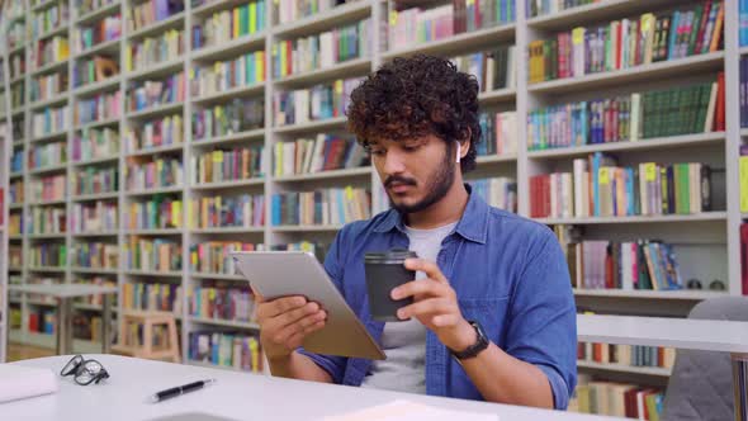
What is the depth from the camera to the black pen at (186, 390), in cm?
108.4
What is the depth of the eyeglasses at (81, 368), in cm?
126.2
